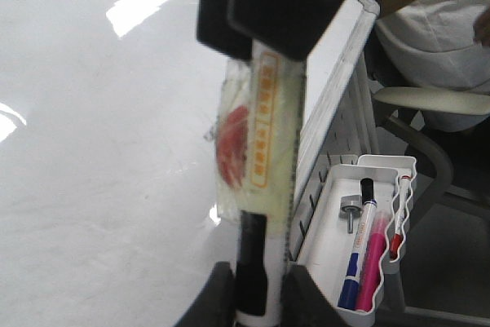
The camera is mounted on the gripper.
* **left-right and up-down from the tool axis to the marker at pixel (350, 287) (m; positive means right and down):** 0.09, 0.17
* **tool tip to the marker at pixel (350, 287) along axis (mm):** 237
